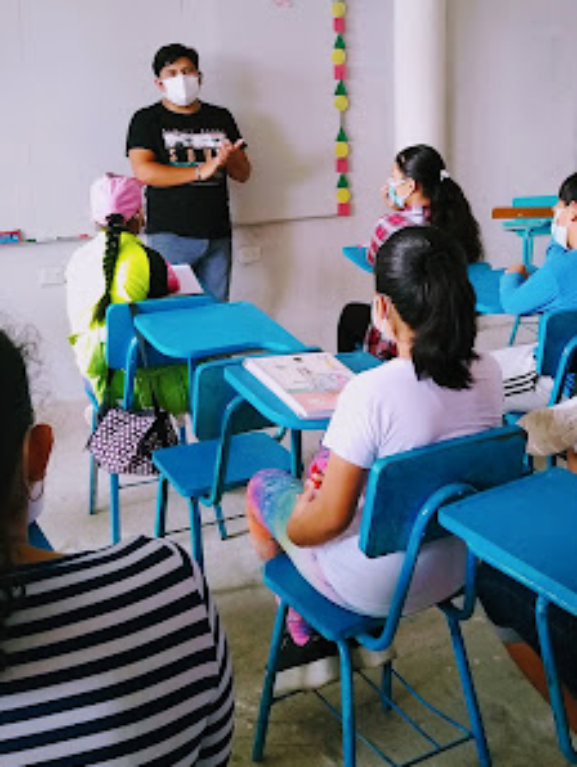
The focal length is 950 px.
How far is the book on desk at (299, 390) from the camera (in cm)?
193.8
